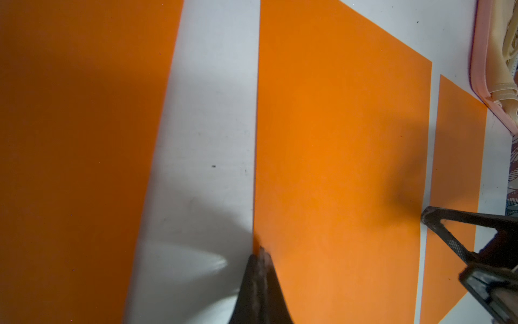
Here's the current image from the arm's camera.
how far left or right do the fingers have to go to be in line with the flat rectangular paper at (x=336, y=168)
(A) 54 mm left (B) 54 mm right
(B)
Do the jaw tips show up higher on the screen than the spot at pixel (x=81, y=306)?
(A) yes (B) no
(A)
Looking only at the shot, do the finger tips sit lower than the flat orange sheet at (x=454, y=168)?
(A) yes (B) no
(A)
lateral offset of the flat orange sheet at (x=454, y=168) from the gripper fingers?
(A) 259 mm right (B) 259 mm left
(A)
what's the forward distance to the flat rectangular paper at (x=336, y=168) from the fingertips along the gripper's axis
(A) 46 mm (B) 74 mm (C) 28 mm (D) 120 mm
(A)
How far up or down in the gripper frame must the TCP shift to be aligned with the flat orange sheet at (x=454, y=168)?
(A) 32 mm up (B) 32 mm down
(B)
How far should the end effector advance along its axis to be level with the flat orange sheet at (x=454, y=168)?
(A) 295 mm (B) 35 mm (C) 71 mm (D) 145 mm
(D)
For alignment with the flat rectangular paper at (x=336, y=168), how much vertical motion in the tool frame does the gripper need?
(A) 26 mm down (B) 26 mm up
(B)
